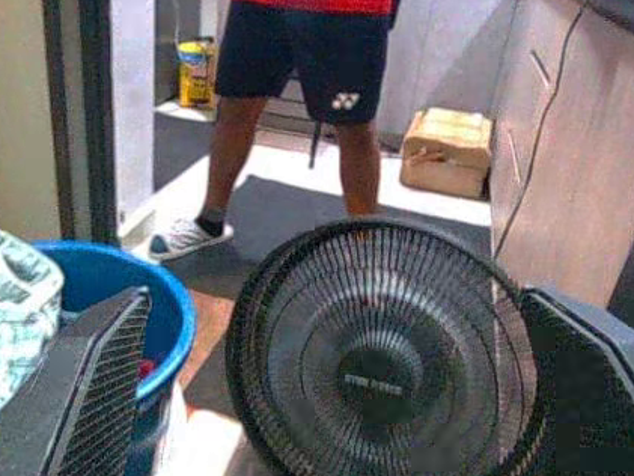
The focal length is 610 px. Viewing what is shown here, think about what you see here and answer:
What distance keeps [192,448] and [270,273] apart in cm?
34.5

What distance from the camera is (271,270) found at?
0.655m

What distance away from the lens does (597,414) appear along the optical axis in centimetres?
9.0

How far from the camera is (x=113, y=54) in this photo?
1.368 m

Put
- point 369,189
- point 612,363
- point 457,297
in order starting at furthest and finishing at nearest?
1. point 369,189
2. point 457,297
3. point 612,363

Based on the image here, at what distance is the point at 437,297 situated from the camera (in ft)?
1.989

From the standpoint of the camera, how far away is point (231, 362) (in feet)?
2.226

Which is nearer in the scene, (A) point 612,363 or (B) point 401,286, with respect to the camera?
(A) point 612,363

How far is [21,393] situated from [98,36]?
1363 mm

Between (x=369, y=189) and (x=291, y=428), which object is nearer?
(x=291, y=428)

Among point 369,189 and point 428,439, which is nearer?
point 428,439

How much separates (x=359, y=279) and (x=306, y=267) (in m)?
0.057

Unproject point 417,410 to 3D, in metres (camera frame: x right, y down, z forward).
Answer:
(0.099, 0.171, 0.625)

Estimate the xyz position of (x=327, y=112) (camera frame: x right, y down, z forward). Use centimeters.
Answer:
(2.3, -29.6, 144.4)

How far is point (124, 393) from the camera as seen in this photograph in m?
0.097

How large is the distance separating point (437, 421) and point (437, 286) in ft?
0.448

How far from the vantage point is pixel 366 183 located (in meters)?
1.577

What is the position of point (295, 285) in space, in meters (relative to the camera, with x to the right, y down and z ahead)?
(-0.023, 0.050, 0.651)

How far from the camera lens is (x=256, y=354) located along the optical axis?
67.1 centimetres

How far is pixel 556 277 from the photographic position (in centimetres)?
108.4

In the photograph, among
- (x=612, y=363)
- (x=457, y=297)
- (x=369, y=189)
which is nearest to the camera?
(x=612, y=363)

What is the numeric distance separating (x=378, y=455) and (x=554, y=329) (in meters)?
0.588

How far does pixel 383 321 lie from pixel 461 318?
77 mm
